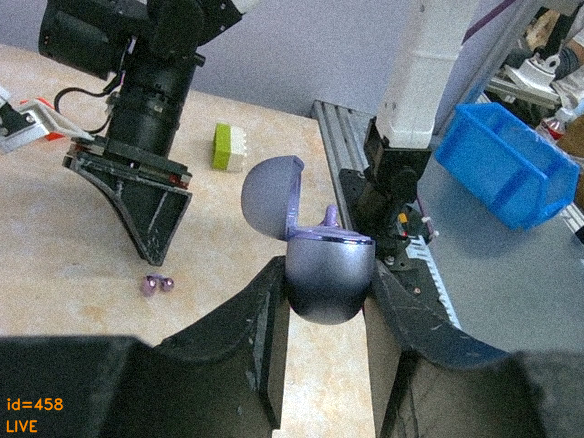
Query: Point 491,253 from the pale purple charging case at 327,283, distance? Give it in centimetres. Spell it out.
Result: Fifty-eight centimetres
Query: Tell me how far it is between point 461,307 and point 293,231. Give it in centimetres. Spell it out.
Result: Forty-six centimetres
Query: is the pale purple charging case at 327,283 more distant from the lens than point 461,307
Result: No
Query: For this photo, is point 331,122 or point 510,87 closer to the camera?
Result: Point 331,122
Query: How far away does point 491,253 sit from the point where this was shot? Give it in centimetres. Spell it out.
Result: Sixty-one centimetres
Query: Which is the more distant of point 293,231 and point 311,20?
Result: Point 311,20
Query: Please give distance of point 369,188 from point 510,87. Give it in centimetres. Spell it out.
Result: One hundred centimetres
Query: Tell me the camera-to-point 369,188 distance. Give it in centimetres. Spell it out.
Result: Fifty-three centimetres
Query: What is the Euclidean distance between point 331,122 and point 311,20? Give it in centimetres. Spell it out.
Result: Eighteen centimetres
